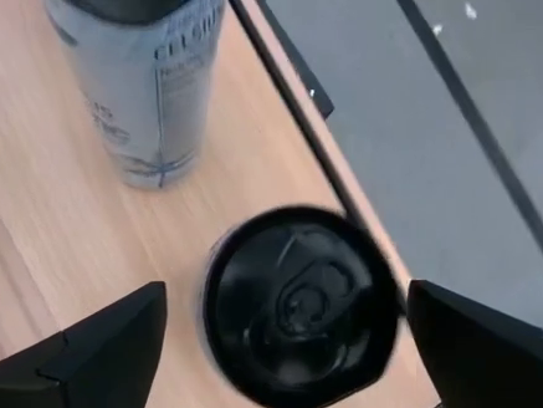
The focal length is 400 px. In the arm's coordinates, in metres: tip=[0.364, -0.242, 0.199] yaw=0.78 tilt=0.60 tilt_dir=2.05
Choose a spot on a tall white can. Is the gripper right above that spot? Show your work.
Tall white can: at (139, 42)
Spot straight below the gripper: (294, 295)
Offset right in the picture ≈ -0.045 m
Offset up in the picture ≈ 0.070 m
Picture right, in the arm's axes = (cos(yaw), sin(yaw)) = (cos(0.78), sin(0.78)) = (0.711, 0.703)
Picture up, in the arm's axes = (-sin(yaw), cos(yaw)) = (-0.703, 0.711)
Move = offset right × picture right + offset up × picture up = -0.045 × (0.711, 0.703) + 0.070 × (-0.703, 0.711) = (-0.081, 0.018) m
New position = tip + move = (0.364, -0.242) + (-0.081, 0.018) = (0.283, -0.224) m
Distance to move = √((-0.081)² + 0.018²) = 0.083 m
Lined up (within 0.02 m)? 0.083 ≥ 0.02, so no
